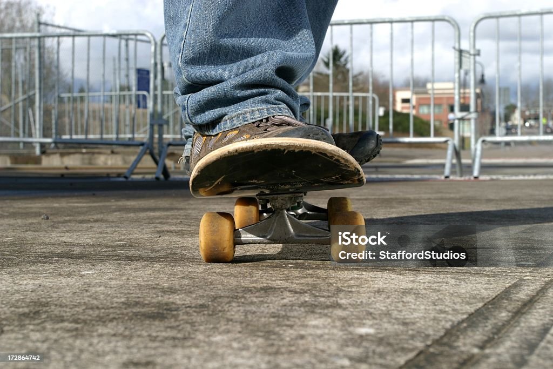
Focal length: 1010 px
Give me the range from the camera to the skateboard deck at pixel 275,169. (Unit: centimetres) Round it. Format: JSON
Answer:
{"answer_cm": 129}
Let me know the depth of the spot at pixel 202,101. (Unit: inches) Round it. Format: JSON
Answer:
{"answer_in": 55}
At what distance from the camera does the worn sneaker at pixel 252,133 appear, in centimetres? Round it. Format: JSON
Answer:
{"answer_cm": 133}
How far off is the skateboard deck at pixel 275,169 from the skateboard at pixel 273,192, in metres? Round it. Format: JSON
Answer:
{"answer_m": 0.08}
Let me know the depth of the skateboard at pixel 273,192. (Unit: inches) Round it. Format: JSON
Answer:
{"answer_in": 54}
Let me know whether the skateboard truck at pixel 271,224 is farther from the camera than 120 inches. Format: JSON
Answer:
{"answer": false}
